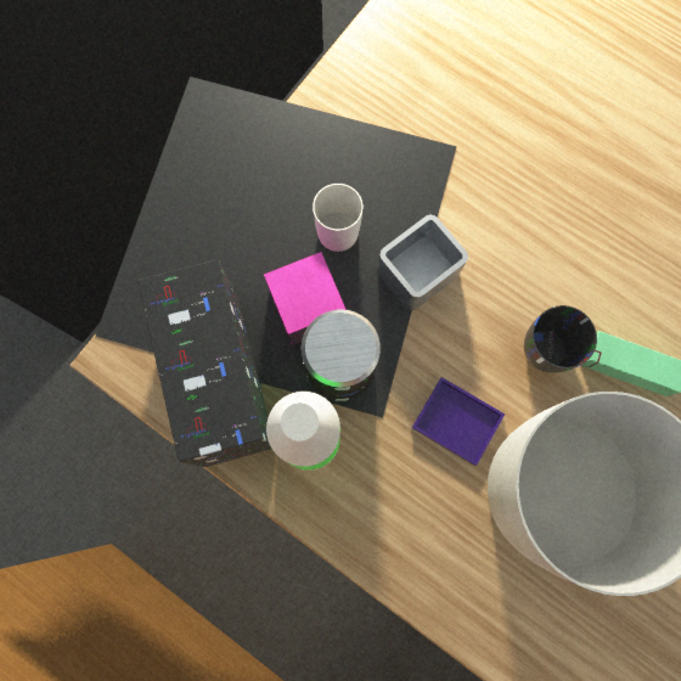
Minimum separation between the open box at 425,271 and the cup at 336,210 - 3 cm
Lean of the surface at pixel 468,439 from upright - 90°
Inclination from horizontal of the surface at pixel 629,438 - 86°
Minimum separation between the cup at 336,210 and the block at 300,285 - 2 cm
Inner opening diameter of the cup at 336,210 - 5 cm
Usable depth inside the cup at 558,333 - 7 cm
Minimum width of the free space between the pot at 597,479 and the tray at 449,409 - 1 cm
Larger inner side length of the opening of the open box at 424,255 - 6 cm
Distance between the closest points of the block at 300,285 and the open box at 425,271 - 6 cm
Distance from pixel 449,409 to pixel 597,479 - 17 cm
